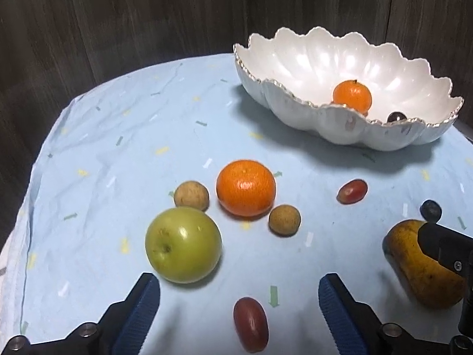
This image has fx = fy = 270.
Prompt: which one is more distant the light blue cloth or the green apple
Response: light blue cloth

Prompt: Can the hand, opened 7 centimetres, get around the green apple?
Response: Yes

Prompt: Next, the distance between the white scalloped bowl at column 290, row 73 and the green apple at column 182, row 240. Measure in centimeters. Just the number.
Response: 31.4

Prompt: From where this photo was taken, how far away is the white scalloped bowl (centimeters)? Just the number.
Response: 35.1

